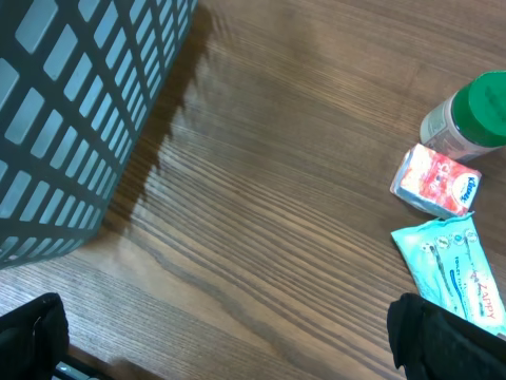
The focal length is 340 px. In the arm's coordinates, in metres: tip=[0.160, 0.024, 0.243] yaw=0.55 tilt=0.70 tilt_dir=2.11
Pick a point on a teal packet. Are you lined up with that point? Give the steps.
Teal packet: pixel (439, 244)
Going straight down, the gripper lands at: (228, 285)
Offset right in the picture: about 0.203 m
Offset up in the picture: about 0.041 m
Picture right, in the arm's axes = (cos(yaw), sin(yaw)) = (cos(0.55), sin(0.55)) = (0.853, 0.523)
Picture up, in the arm's axes = (-sin(yaw), cos(yaw)) = (-0.523, 0.853)
Move = offset right * picture right + offset up * picture up = 0.203 * (0.853, 0.523) + 0.041 * (-0.523, 0.853) = (0.152, 0.141) m
Goal = tip + move = (0.160, 0.024) + (0.152, 0.141) = (0.312, 0.165) m
Distance to move = sqrt(0.152^2 + 0.141^2) = 0.207 m
Lined up (within 0.02 m)? 0.207 >= 0.02, so no
